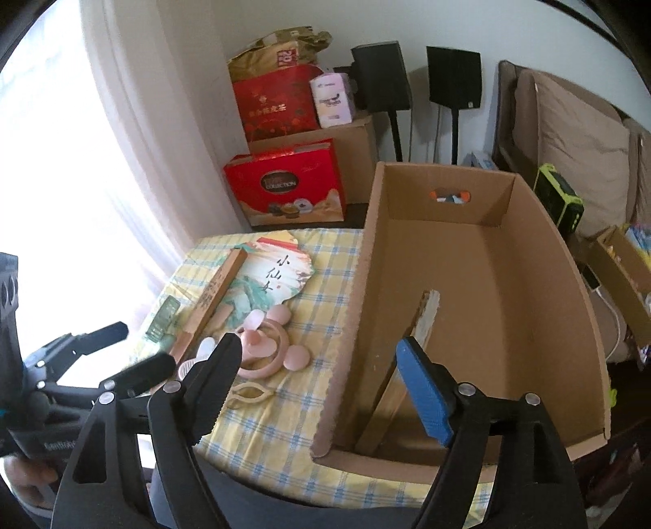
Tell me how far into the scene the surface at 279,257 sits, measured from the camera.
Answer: 41.2 centimeters.
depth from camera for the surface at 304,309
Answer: 33.7 centimeters.
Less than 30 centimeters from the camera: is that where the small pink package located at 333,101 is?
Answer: No.
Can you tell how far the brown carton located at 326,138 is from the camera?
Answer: 63.5 centimeters.
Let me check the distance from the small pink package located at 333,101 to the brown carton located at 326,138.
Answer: 11.9 centimeters.
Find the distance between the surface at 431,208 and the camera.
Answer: 38.2 centimeters.
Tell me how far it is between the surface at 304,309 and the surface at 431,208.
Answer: 26.5 centimeters.
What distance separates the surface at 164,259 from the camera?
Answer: 51.3 centimeters.
